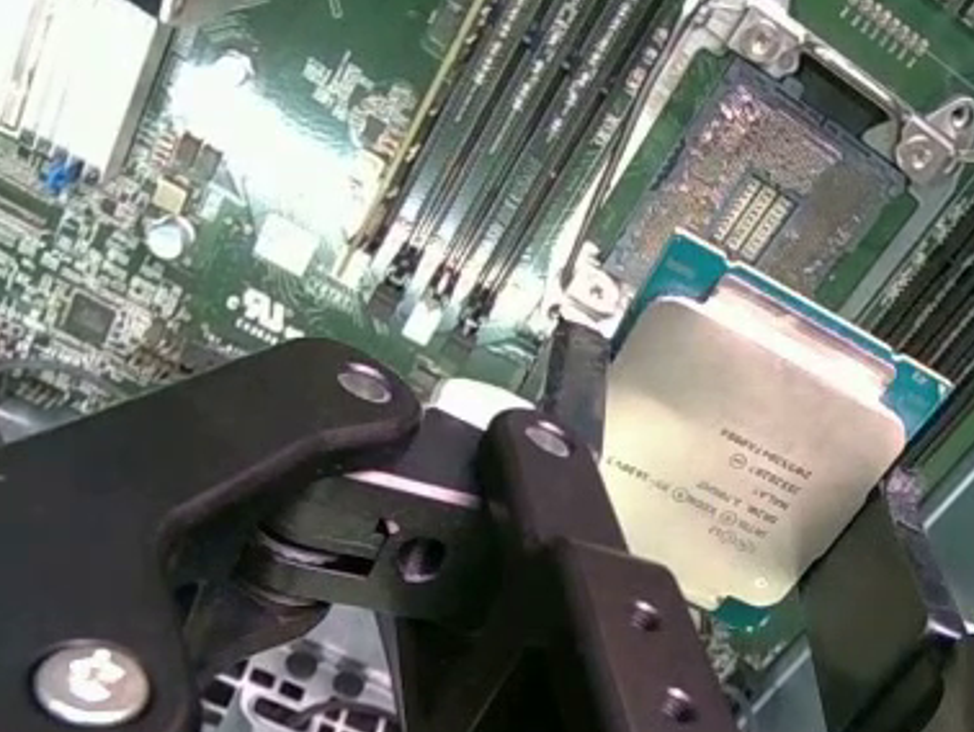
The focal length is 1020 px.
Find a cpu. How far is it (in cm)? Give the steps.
Position in the image: (763, 449)
Edges: (607, 366), (854, 510)
Span in pixels = √((854 − 607)² + (510 − 366)²) = 286 px
True span ≈ 4.2 cm
Depth = focal length × true span / span in pixels = 1020 × 4.2 / 286 = 15.0 cm
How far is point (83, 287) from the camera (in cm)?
25.9
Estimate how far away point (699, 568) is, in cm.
15.7
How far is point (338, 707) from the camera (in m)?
0.33
